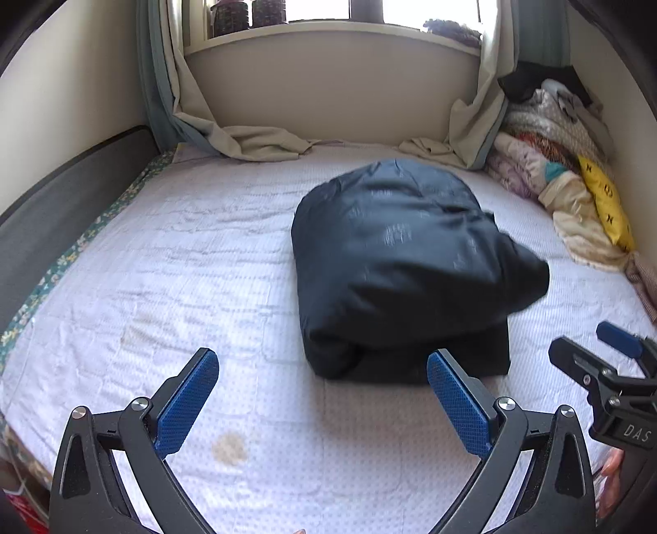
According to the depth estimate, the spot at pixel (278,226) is 48.0 cm from the camera.
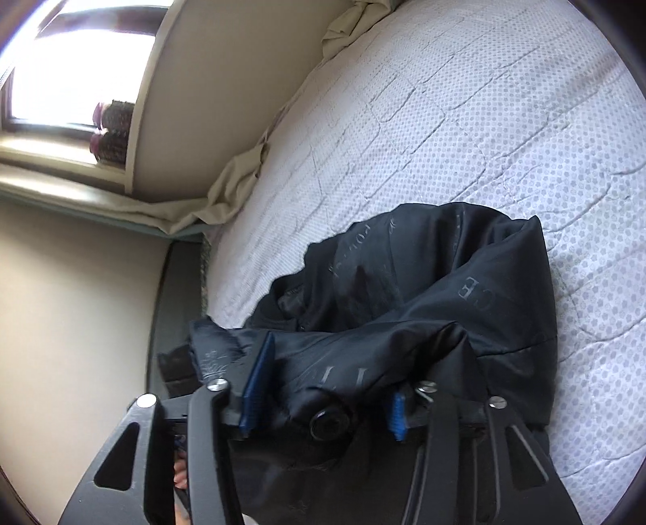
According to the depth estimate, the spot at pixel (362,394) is 7.7 cm from the camera.
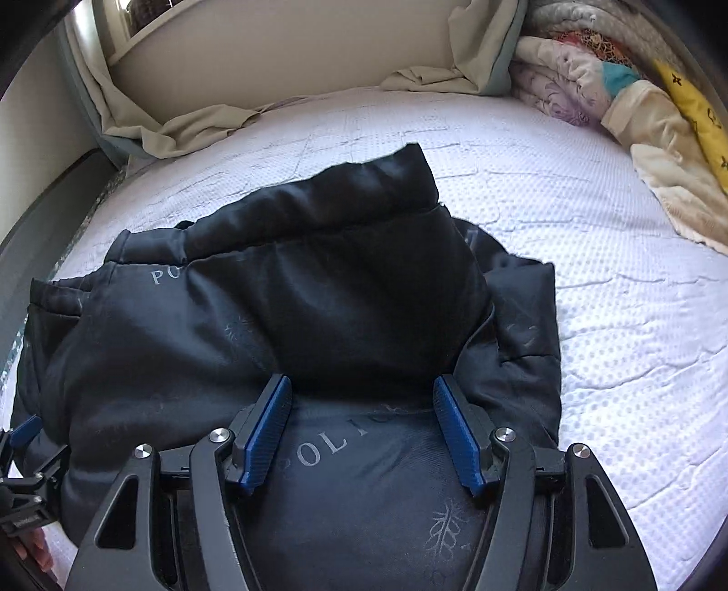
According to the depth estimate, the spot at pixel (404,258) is 11.0 cm from the camera.
